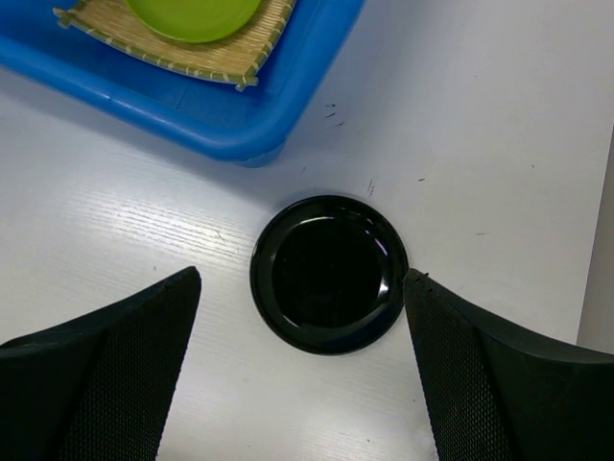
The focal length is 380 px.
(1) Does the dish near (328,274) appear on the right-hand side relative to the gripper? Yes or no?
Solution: Yes.
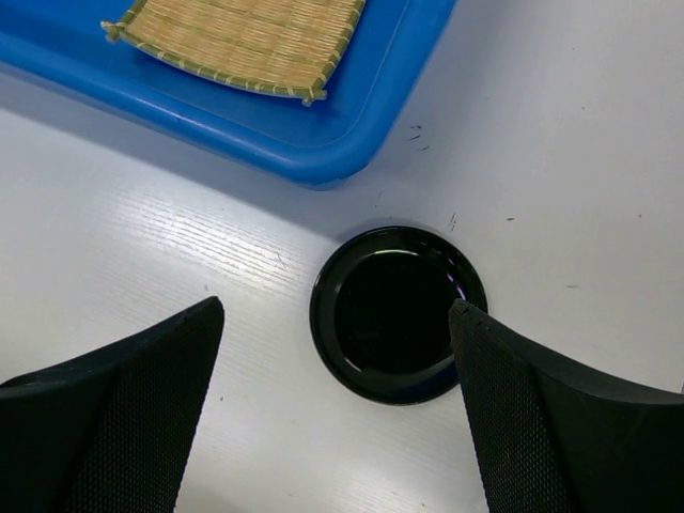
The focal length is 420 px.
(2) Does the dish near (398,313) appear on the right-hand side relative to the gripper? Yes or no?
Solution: Yes.
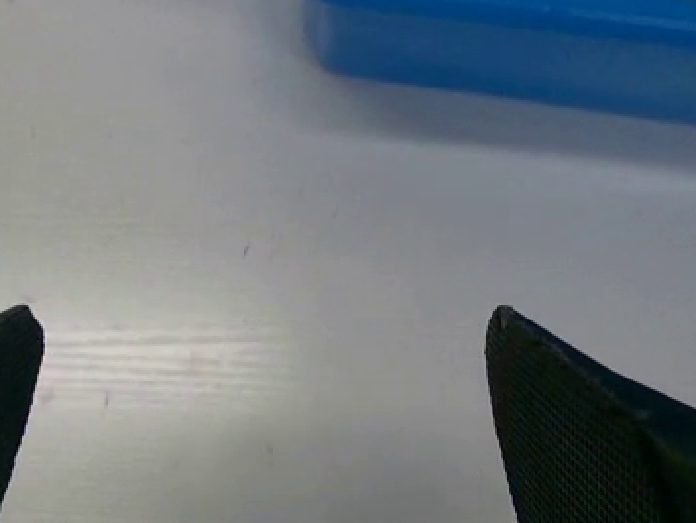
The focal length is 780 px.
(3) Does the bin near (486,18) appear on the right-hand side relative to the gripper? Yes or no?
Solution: Yes.
